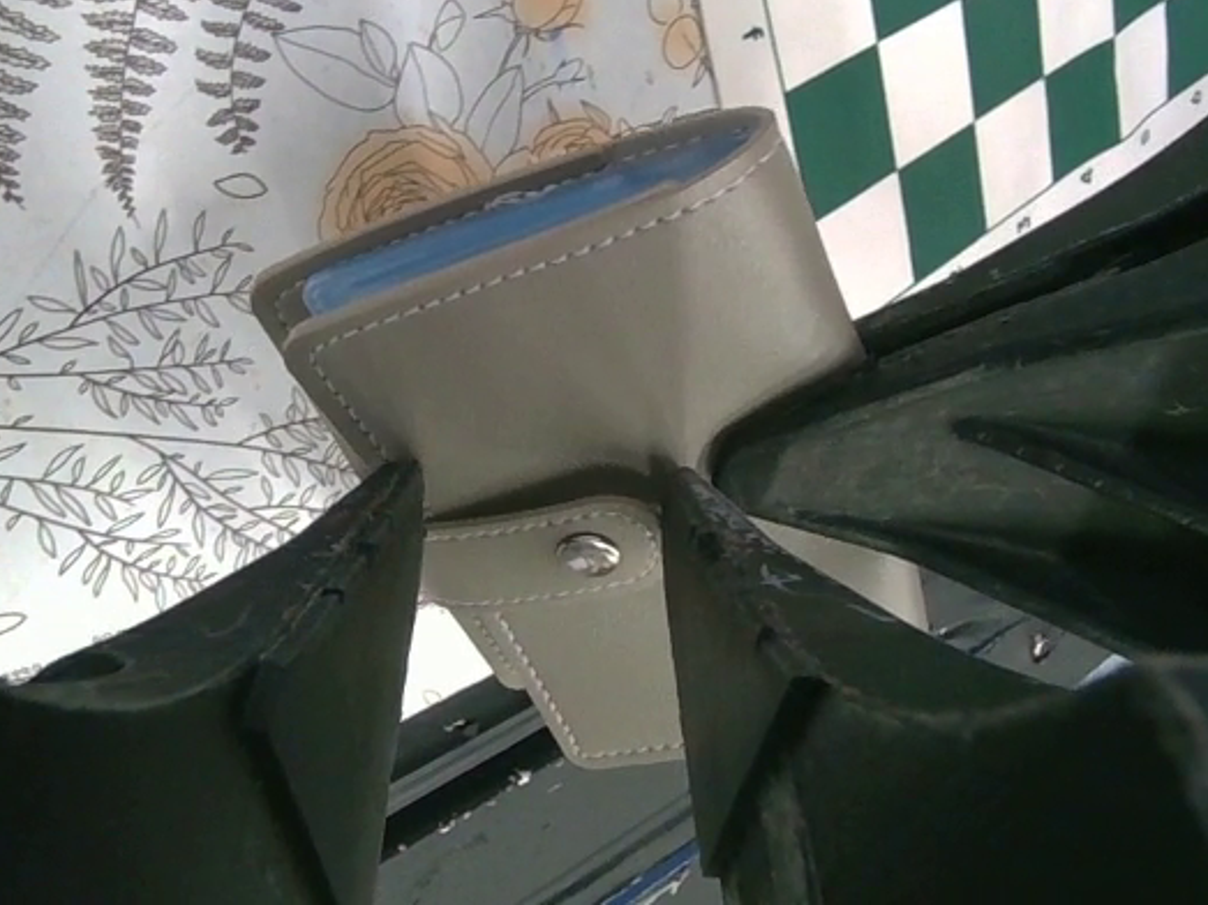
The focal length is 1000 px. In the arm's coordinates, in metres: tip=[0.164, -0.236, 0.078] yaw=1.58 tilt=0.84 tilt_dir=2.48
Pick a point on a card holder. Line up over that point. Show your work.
Card holder: at (564, 352)
Going straight down, the gripper lands at: (537, 486)
Offset right in the picture ≈ -0.002 m
Offset up in the picture ≈ 0.022 m
Picture right, in the arm's axes = (cos(yaw), sin(yaw)) = (cos(1.58), sin(1.58)) = (-0.009, 1.000)
Picture up, in the arm's axes = (-sin(yaw), cos(yaw)) = (-1.000, -0.009)
Move = offset right * picture right + offset up * picture up = -0.002 * (-0.009, 1.000) + 0.022 * (-1.000, -0.009) = (-0.022, -0.002) m
Goal = tip + move = (0.164, -0.236) + (-0.022, -0.002) = (0.142, -0.238) m
Distance to move = sqrt((-0.022)^2 + (-0.002)^2) = 0.022 m
Lined up to begin with (within 0.02 m)? 0.022 >= 0.02, so no
